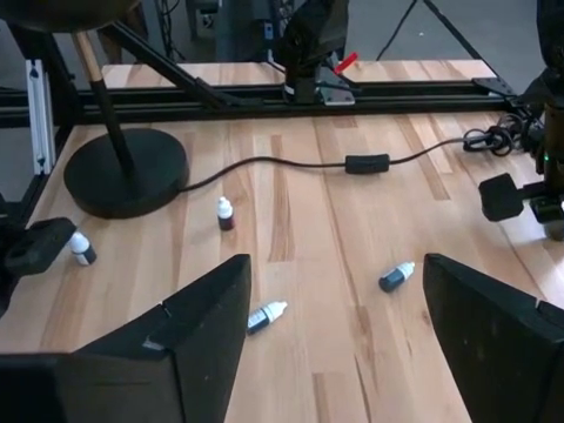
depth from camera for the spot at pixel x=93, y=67 42cm
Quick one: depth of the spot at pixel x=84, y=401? 4cm
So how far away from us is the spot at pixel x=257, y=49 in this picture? 218cm
